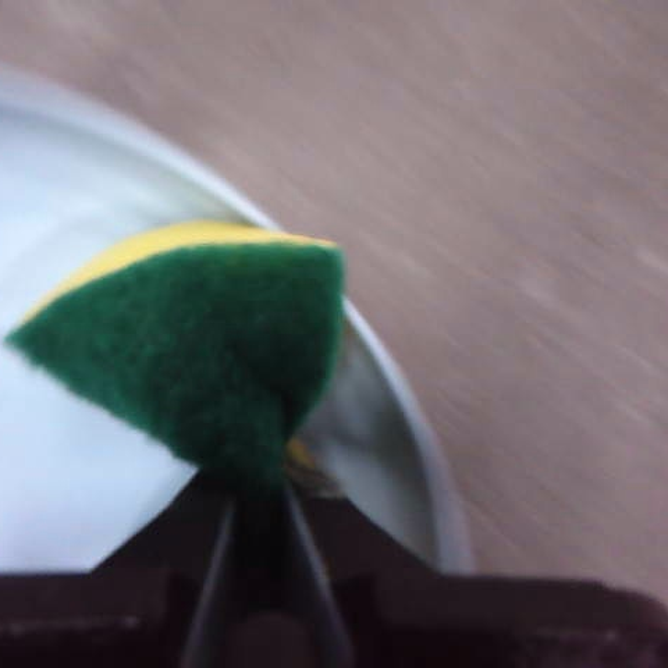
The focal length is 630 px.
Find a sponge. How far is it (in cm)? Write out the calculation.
Location: (199, 327)
Opposite edges: (137, 425), (227, 223)
Span in pixels = sqrt((227 - 137)^2 + (425 - 223)^2) = 221 px
True span ≈ 3.7 cm
Depth = focal length * true span / span in pixels = 630 * 3.7 / 221 = 10.5 cm
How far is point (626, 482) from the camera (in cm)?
32.5
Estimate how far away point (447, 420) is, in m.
0.322
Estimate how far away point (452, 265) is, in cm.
36.1
